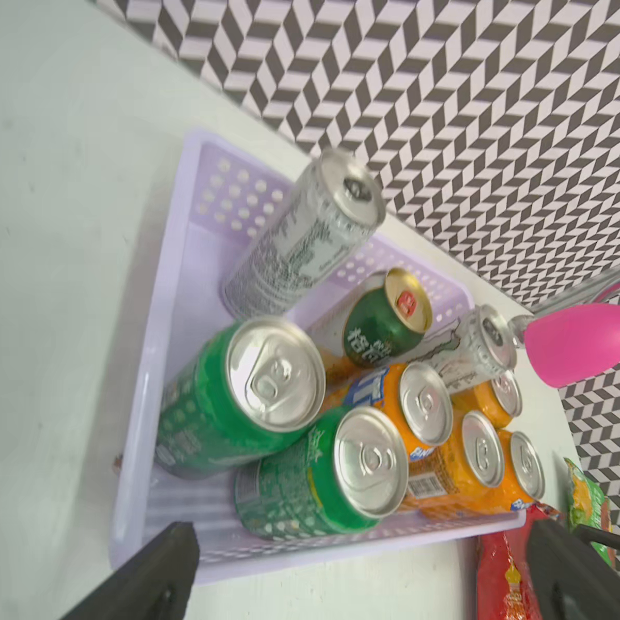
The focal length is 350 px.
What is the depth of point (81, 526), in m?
0.188
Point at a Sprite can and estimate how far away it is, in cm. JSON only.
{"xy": [241, 401], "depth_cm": 15.1}
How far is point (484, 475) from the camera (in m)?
0.257
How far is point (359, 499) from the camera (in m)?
0.175
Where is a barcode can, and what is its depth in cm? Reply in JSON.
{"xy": [334, 212], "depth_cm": 20.3}
